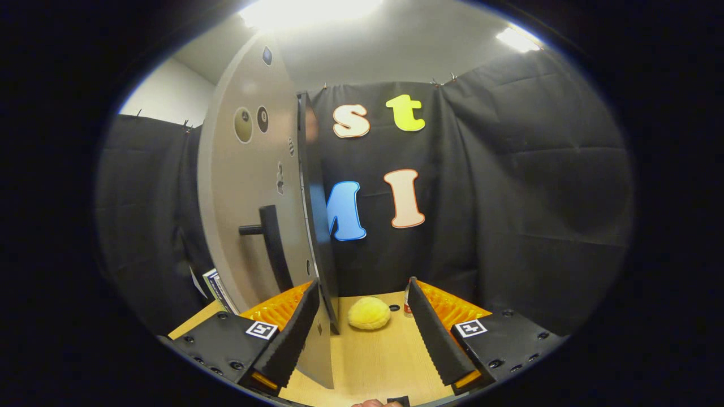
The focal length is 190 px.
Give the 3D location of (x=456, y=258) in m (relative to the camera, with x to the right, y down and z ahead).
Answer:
(0.435, 0.264, 0.805)

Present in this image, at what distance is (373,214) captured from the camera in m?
0.831

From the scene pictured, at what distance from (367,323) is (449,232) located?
1.895 feet

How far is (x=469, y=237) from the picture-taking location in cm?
77.5

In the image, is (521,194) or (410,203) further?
(410,203)

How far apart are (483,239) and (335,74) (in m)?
1.293

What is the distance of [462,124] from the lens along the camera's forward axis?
70.7 cm

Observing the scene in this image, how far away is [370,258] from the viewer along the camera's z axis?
845 mm

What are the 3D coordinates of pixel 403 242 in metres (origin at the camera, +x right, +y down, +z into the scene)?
(0.168, 0.168, 0.841)

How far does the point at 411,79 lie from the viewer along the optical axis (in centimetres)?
78.9

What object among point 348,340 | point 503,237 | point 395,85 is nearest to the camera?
point 348,340

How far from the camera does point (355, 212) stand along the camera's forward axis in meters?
0.822

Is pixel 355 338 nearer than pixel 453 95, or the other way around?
pixel 355 338

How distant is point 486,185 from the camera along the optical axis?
0.655 meters

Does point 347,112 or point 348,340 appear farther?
point 347,112

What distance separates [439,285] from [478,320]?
0.937m

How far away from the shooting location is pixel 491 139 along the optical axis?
23.00 inches

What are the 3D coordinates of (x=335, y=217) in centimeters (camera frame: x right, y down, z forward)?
(-14.0, 3.6, 82.0)

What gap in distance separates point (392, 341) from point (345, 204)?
0.669 meters

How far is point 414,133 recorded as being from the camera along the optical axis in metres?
0.799

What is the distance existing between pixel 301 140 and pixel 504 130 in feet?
2.377

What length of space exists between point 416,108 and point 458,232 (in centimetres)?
73.3

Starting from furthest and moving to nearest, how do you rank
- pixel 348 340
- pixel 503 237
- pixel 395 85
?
1. pixel 395 85
2. pixel 503 237
3. pixel 348 340
